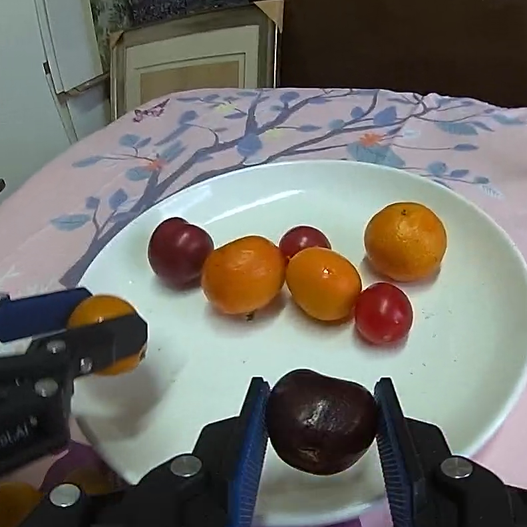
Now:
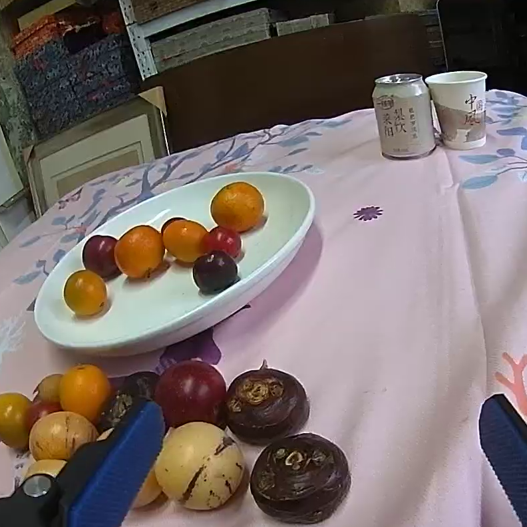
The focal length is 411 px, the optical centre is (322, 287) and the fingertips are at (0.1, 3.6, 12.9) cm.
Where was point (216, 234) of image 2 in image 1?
[379, 300]
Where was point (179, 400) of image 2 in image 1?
out of view
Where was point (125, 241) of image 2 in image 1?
[226, 260]
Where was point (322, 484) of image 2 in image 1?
out of view
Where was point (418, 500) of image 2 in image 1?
out of view
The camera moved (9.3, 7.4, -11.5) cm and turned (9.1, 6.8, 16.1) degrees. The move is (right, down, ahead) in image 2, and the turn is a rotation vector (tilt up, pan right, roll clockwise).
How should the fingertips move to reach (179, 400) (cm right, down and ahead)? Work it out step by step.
Same point in image 1: out of view, so can't triangulate
Depth ~ 18.9 cm
Right of the camera ~ -7.0 cm
Down from the camera ~ 5.6 cm
From the fingertips = (right, down, depth) - fingertips = (-7.0, 5.6, 18.9) - (0.1, 3.6, 12.9) = (-7.1, 2.0, 6.0) cm
Between the fingers? no
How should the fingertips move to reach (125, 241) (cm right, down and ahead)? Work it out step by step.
Same point in image 1: (226, 260)
Lens distortion: noticeable, but triangulation still works here
Without the rotation = (226, 260) rotated by (-9.1, -6.8, -16.1) degrees = (178, 361)
Shift in y = 361 - 241 = 120 px
Pixels from centre = 361 - 287 = 74 px
Depth = (focal length * move down - pixels from centre * move ahead) / shift = (411 * 7.4 - 74 * (-11.5)) / 120 = (3041.4 - (-851)) / 120 = 3892.4 / 120 = 32.4 cm
Right of the camera ~ -17.0 cm
Down from the camera ~ -3.9 cm
From the fingertips = (right, down, depth) - fingertips = (-17.0, -3.9, 32.4) - (0.1, 3.6, 12.9) = (-17.1, -7.5, 19.5) cm
Between the fingers? no
